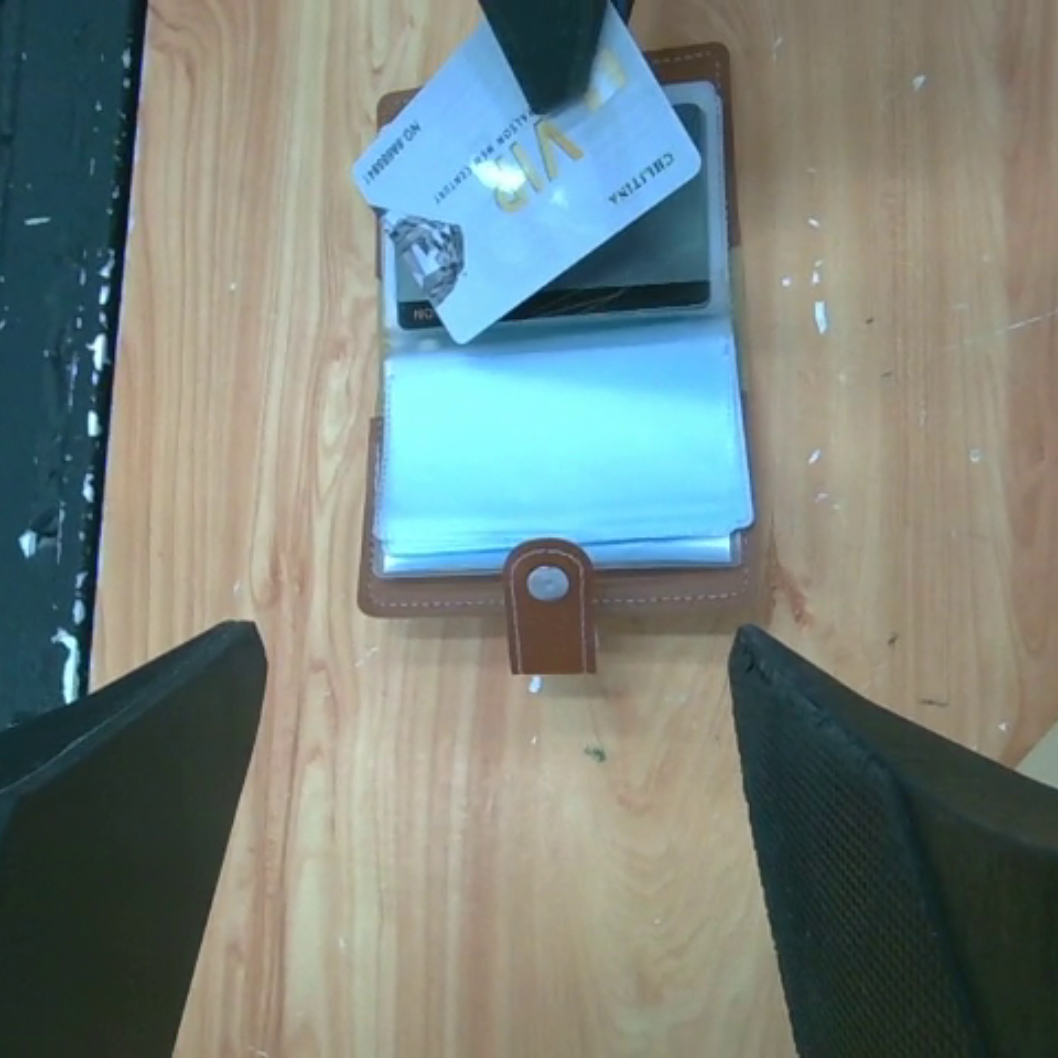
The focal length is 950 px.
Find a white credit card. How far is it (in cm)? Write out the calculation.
Pixel: (501, 188)
Edge pixels: (449, 59), (589, 252)
Size in pixels = √((589 - 449)² + (252 - 59)²) = 238 px
Actual size ≈ 5.3 cm
Depth = focal length · actual size / size in pixels = 950 · 5.3 / 238 = 21.2 cm
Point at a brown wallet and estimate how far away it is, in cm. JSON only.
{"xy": [547, 622], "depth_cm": 22.6}
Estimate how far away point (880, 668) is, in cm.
24.5
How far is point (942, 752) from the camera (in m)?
0.095
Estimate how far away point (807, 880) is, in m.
0.105
